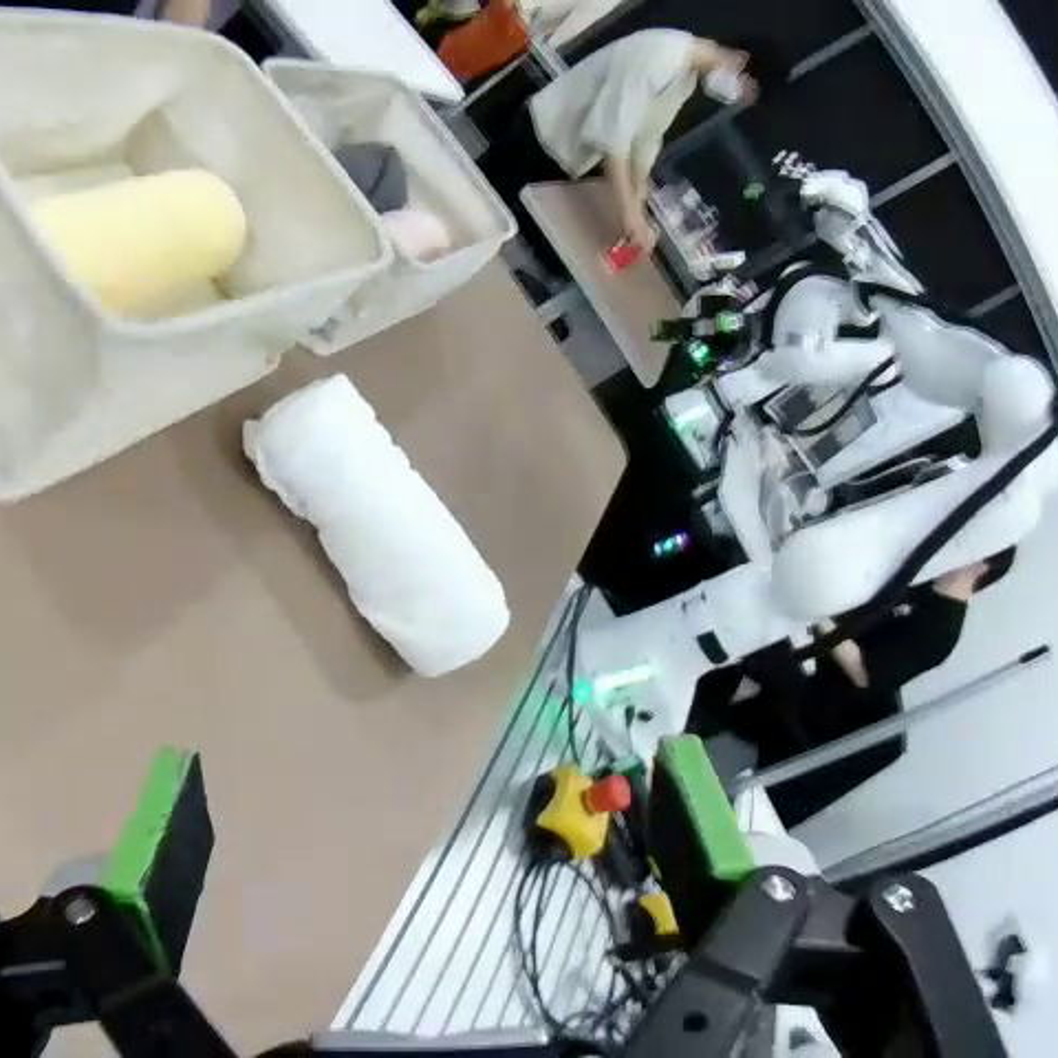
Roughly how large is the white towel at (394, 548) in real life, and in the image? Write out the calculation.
Physical size ≈ 20.4 cm
Edges: (284, 399), (476, 657)
Apparent size = sqrt((476 - 284)^2 + (657 - 399)^2) = 322 px
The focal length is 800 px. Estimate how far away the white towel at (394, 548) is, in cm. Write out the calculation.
Depth = focal length * physical size / apparent size = 800 * 20.4 / 322 = 50.7 cm
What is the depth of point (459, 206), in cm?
78.4
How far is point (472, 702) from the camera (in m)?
0.59
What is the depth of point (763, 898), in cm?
9.2
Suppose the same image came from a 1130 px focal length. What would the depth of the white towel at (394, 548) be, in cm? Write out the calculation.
Depth = focal length * physical size / apparent size = 1130 * 20.4 / 322 = 71.6 cm
